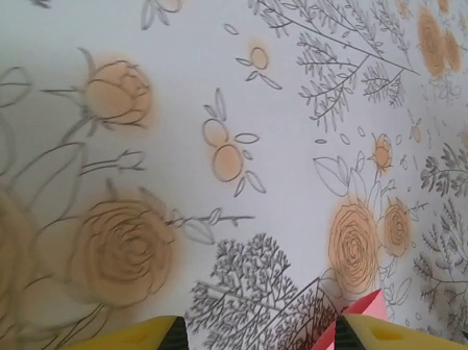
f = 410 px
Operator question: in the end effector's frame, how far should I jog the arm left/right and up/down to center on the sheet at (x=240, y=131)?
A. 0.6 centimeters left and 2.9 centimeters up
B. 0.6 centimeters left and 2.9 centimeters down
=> A
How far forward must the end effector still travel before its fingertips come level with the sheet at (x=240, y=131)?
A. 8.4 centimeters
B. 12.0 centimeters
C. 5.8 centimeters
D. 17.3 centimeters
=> C
